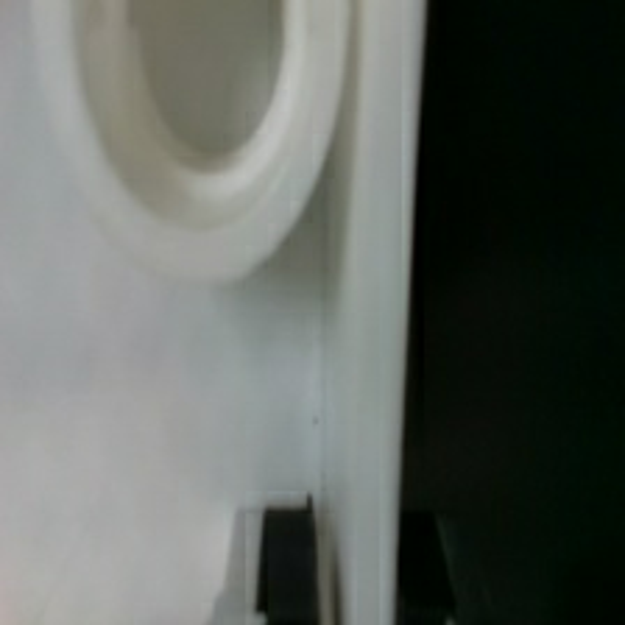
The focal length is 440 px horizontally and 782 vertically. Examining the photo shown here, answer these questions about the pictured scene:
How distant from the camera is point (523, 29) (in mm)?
87

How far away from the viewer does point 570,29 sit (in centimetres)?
8.8

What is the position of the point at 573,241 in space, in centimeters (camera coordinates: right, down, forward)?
(5.6, -0.8, 9.6)

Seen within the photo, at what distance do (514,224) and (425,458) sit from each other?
0.035 meters

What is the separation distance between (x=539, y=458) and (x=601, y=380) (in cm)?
1.7

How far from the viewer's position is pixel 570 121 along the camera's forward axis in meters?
0.091

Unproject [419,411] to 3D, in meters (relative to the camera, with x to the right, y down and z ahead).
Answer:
(0.023, 0.013, 0.101)

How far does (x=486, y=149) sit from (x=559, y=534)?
0.059m

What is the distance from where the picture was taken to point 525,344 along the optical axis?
0.099 metres

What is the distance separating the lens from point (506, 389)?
100 millimetres

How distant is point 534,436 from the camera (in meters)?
0.103

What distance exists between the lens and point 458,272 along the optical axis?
0.094 metres

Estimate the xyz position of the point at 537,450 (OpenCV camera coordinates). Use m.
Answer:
(0.052, 0.019, 0.104)

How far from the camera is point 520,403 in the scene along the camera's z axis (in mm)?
101

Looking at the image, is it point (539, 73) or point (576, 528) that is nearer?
point (539, 73)

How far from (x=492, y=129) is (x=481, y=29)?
1.1 cm

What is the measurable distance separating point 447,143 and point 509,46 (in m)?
0.016

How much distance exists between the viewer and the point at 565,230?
3.75 inches

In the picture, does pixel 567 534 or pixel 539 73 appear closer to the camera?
pixel 539 73
